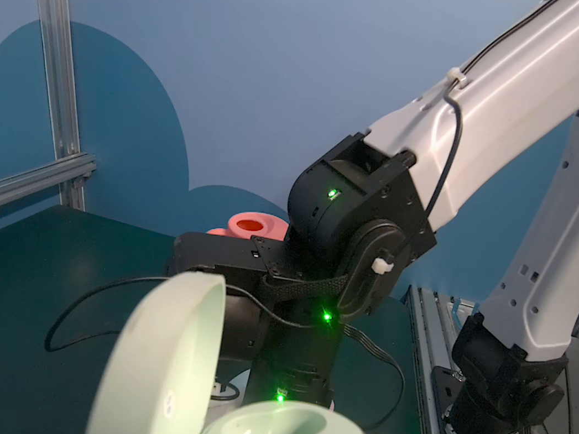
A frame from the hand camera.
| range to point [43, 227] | 61.6 cm |
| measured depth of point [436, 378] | 47.0 cm |
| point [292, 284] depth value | 20.6 cm |
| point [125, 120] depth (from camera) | 66.3 cm |
